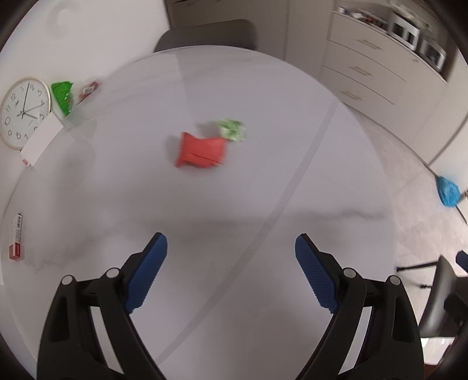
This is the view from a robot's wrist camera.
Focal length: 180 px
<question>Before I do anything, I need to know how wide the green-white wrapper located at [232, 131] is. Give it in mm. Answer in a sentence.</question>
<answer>Side to side, the width of the green-white wrapper located at [232, 131] is about 40 millimetres.</answer>
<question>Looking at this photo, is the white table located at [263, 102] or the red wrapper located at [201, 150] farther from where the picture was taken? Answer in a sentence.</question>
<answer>Of the white table located at [263, 102] and the red wrapper located at [201, 150], the camera is farther from the white table.</answer>
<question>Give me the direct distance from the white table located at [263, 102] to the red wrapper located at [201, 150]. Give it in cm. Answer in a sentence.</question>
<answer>Going straight from the white table located at [263, 102] to the red wrapper located at [201, 150] covers 17.8 centimetres.</answer>
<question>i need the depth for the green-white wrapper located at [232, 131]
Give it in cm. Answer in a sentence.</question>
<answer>The distance from the camera to the green-white wrapper located at [232, 131] is 26.6 centimetres.</answer>
